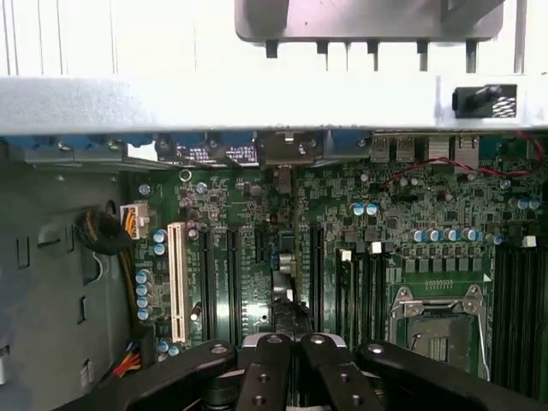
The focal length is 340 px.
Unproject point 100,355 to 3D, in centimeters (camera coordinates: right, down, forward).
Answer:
(-11.0, 9.3, 21.3)

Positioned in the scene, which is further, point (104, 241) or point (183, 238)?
point (183, 238)

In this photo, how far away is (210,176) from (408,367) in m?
0.189

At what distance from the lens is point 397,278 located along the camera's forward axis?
25.6 cm

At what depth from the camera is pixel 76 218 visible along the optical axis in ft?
0.619

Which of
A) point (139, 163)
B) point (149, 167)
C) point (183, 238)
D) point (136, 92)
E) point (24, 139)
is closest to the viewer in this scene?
point (136, 92)

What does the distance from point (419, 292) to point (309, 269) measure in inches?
3.45

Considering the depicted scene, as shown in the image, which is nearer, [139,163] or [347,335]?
[139,163]

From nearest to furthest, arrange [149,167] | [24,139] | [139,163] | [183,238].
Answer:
[24,139] → [139,163] → [149,167] → [183,238]

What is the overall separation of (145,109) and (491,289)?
278 millimetres

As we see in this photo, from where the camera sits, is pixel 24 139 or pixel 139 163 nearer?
pixel 24 139

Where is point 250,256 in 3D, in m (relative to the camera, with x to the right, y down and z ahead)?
(-0.017, 0.035, 0.251)

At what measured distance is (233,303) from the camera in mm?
253

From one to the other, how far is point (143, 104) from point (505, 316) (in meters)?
0.296

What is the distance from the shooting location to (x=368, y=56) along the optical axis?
0.264 m

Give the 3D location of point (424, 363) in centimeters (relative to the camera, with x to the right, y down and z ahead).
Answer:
(4.2, 4.3, 9.2)

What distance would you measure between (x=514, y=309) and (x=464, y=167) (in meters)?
0.129

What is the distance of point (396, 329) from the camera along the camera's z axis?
0.845 ft

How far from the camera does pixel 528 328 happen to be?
261 mm

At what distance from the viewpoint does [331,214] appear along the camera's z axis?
25.1 centimetres

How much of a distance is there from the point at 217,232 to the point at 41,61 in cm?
18.7

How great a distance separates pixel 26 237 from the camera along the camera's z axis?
0.149m

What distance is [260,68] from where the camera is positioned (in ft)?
0.855
